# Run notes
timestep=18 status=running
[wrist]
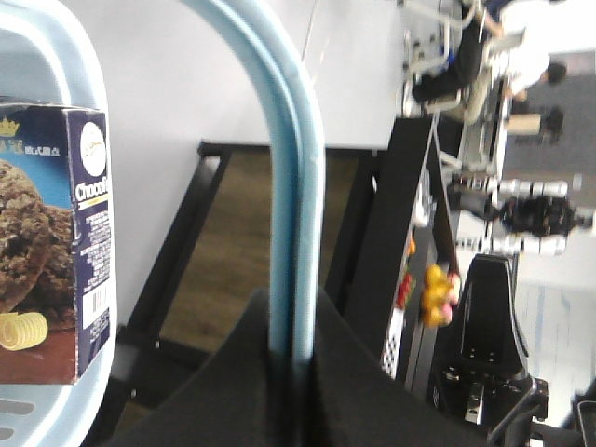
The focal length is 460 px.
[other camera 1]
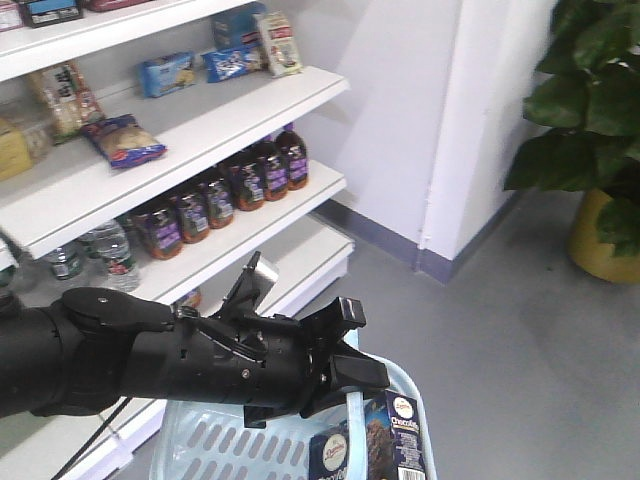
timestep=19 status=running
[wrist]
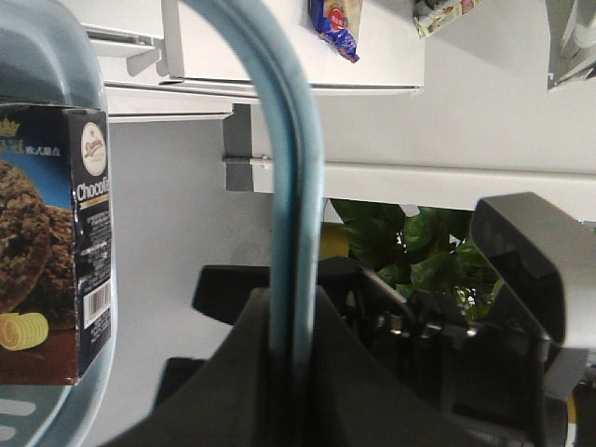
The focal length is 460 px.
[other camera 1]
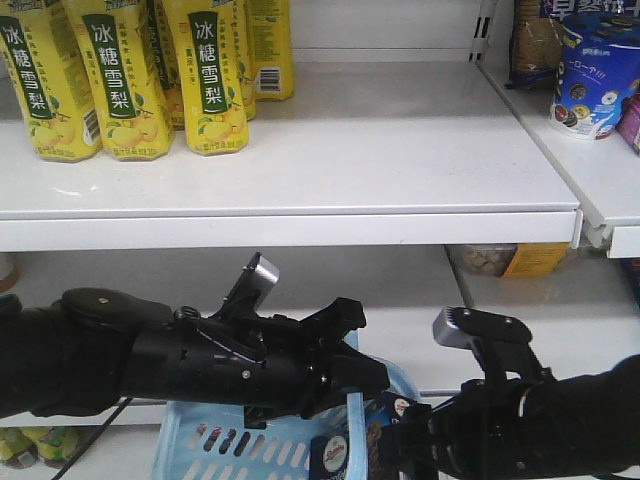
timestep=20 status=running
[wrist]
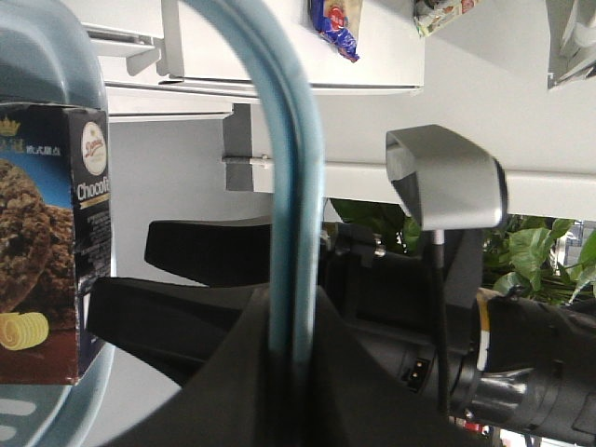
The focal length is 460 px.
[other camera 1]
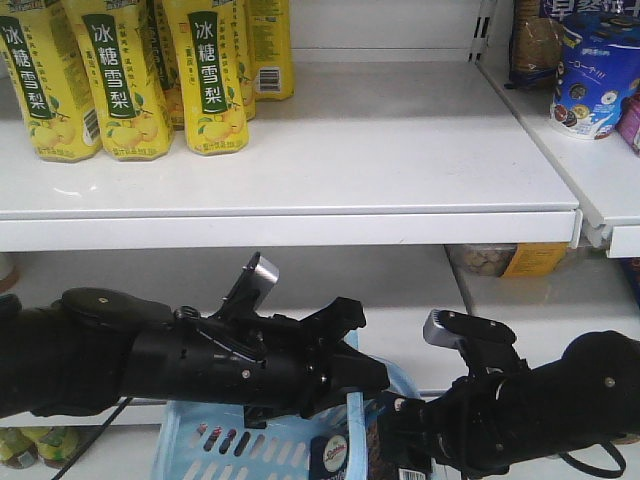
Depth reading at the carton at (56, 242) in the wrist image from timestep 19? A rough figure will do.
Around 0.19 m
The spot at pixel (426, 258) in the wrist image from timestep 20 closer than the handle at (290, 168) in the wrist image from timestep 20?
No
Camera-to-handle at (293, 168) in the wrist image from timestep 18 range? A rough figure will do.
Around 0.08 m
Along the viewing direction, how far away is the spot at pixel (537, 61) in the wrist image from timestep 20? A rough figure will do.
Around 1.06 m
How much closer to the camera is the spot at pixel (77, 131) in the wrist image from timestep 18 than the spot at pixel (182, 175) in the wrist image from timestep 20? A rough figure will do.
1.22 m
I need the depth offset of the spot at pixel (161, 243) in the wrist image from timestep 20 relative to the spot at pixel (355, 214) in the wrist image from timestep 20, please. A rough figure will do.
Around -1.36 m
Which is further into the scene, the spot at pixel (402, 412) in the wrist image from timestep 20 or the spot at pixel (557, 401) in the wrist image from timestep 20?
The spot at pixel (557, 401) in the wrist image from timestep 20
